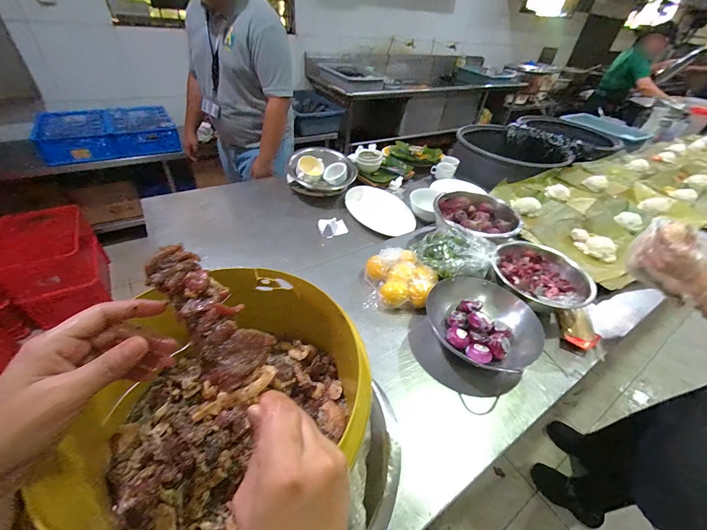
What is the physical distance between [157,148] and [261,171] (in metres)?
0.984

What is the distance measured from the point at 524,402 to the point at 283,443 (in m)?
0.615

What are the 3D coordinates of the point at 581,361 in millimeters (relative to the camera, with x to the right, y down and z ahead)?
(541, 229, 719)

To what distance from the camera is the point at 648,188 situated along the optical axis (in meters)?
1.473

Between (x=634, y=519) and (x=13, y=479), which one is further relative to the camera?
(x=634, y=519)

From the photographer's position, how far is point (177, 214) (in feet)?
3.689

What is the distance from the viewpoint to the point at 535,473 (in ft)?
4.277

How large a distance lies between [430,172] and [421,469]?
1.316 metres

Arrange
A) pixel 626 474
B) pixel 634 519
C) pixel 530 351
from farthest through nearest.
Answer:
pixel 634 519 > pixel 626 474 > pixel 530 351

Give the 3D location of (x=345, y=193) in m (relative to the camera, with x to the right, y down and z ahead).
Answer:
(-0.035, -0.302, 1.275)

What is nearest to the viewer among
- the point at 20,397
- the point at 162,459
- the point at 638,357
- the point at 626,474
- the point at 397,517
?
the point at 20,397

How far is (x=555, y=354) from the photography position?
730mm

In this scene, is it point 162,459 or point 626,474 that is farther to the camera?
point 626,474

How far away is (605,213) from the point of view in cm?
123.6

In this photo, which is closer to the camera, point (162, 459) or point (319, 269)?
point (162, 459)

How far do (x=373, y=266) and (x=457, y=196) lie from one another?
0.421 meters

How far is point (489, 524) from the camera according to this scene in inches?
46.04

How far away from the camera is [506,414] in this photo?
1.970ft

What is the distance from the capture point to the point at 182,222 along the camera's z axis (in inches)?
44.85

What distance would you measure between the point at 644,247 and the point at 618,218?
2.097 ft

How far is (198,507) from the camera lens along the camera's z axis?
288mm

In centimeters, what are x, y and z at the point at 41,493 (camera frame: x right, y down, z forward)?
(-22.6, 16.6, 22.0)

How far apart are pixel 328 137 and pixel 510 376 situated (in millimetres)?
2510
